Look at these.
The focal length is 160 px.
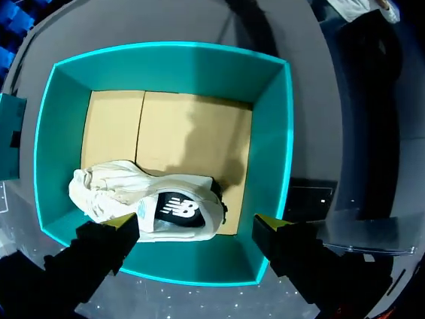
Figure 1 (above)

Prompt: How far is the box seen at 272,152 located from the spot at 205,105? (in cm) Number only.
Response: 15.7

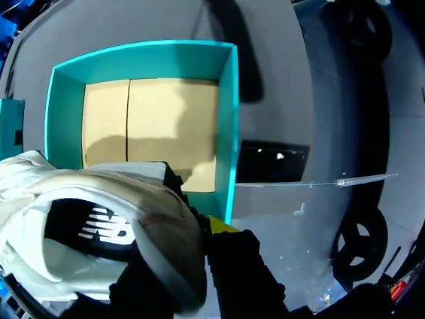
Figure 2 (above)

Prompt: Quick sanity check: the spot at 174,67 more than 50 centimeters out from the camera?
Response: no

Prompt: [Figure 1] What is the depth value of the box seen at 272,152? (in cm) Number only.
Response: 20.0

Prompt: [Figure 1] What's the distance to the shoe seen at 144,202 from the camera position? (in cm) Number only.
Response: 18.0

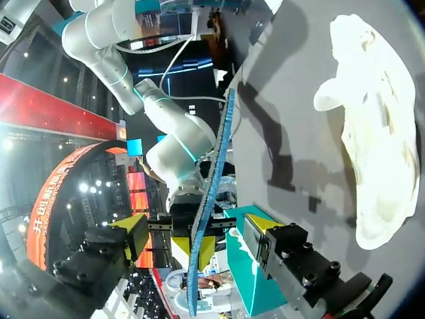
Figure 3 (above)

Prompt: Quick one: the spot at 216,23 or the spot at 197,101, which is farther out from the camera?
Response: spot at 216,23

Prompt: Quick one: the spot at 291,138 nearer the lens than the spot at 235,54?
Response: yes

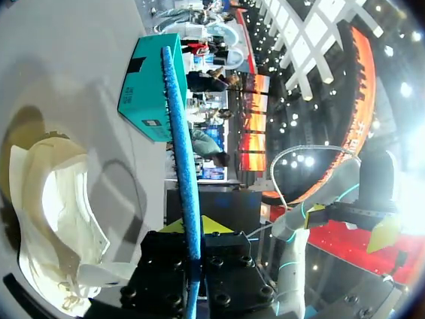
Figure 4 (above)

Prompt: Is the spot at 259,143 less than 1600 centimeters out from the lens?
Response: yes

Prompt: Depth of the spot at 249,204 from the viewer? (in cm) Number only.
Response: 226.5

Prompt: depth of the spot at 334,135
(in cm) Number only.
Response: 390.9

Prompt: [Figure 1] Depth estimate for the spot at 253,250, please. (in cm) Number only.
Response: 20.4

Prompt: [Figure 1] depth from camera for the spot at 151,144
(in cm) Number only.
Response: 28.1

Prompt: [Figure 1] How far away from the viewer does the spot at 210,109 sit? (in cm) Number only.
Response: 28.8

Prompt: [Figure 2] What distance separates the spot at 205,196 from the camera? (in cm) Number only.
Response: 35.8

